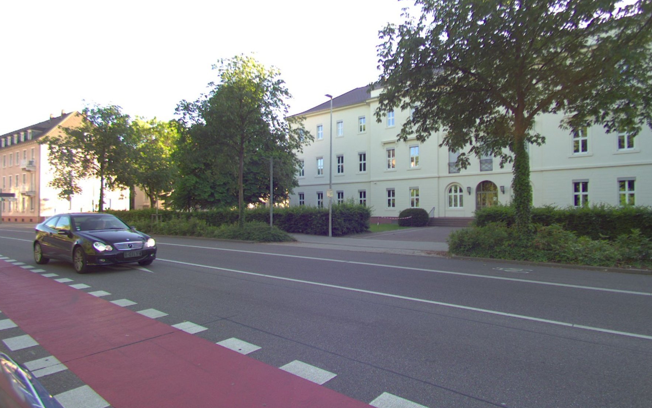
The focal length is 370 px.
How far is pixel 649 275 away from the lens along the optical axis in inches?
344

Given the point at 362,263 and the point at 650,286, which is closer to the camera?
the point at 650,286

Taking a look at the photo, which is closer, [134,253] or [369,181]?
[134,253]

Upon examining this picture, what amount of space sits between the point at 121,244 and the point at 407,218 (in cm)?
2445

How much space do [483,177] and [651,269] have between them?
928 inches

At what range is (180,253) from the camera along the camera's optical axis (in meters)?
13.1

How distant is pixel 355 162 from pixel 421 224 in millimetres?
13062

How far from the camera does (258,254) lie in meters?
12.9

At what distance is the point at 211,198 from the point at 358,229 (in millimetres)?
15040

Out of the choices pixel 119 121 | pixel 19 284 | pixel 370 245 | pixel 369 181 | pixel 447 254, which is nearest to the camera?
pixel 19 284

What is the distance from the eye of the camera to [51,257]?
9.67m

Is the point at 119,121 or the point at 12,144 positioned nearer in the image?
the point at 119,121

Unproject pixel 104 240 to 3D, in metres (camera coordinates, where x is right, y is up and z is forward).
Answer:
(-5.58, -0.88, 9.14)

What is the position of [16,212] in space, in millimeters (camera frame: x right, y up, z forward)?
(-46382, -1153, 54173)

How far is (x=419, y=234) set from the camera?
24.7 metres

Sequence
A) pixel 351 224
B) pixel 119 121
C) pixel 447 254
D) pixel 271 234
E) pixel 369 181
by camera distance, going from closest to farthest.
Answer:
1. pixel 447 254
2. pixel 271 234
3. pixel 351 224
4. pixel 119 121
5. pixel 369 181

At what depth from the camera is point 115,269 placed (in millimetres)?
9184

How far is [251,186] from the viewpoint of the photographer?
109ft

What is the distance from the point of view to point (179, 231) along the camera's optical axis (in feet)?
73.3

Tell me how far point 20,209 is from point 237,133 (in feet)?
175

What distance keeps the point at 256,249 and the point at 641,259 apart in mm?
12477

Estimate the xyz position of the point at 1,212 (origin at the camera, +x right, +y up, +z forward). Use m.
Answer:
(-51.81, -1.24, 57.62)

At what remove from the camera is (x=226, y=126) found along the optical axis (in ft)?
69.1
